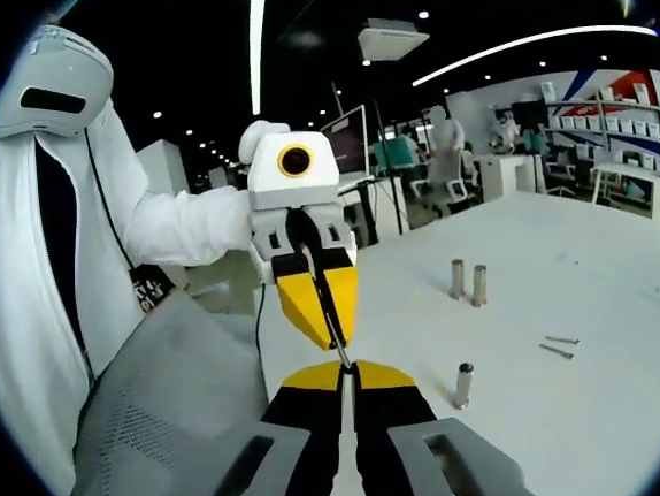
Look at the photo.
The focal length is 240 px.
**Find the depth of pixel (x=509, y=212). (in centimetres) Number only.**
65.9

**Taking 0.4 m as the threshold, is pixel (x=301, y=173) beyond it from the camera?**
no

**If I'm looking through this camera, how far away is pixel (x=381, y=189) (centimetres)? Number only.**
216.2

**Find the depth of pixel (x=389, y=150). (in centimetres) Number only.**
187.0

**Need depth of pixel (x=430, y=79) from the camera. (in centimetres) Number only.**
417.5

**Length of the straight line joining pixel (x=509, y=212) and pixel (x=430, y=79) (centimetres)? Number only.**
531.8

